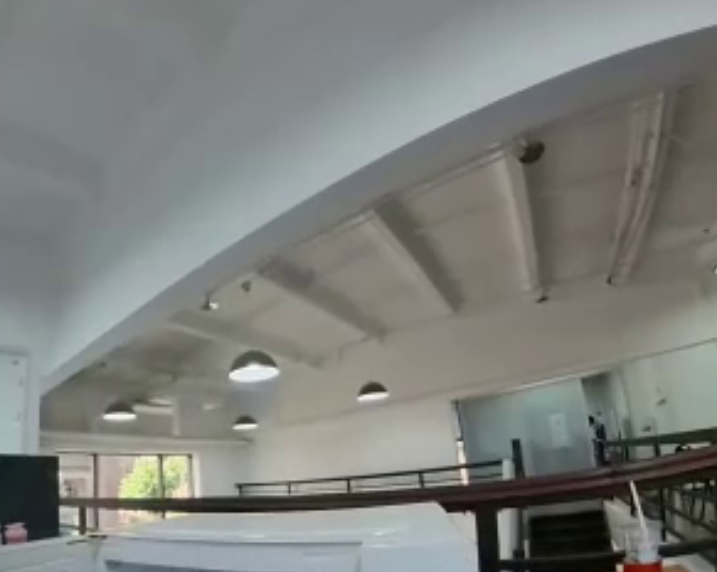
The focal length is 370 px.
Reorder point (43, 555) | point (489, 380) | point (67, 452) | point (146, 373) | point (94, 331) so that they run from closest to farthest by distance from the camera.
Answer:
1. point (43, 555)
2. point (94, 331)
3. point (67, 452)
4. point (146, 373)
5. point (489, 380)

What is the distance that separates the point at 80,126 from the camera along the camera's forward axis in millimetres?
2318

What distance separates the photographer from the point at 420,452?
4.988 metres

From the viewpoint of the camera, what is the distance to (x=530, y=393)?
5.360m

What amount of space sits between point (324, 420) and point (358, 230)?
2.798 metres

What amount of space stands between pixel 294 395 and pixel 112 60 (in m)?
4.865

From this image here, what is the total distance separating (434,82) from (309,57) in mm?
756

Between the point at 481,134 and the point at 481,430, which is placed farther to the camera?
the point at 481,430

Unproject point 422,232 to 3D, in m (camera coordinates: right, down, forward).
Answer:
(0.745, -0.615, 4.701)

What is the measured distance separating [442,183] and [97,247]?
3.228m

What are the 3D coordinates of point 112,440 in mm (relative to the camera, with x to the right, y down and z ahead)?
(-3164, 1960, 3864)

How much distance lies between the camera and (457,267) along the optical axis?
5.364m

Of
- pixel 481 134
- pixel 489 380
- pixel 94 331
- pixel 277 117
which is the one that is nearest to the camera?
pixel 481 134

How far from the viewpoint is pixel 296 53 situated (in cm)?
200.7

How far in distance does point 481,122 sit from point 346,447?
4677 mm

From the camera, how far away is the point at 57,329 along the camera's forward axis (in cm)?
254.8

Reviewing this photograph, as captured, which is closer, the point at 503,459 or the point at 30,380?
the point at 30,380

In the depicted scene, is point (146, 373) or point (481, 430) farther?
point (481, 430)

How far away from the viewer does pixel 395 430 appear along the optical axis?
16.993ft

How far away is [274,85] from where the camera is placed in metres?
2.004

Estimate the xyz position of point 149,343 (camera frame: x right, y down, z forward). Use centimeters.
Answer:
(-281.1, 70.2, 452.5)

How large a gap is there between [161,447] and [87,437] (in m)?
1.041

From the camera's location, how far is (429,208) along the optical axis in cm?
434.2
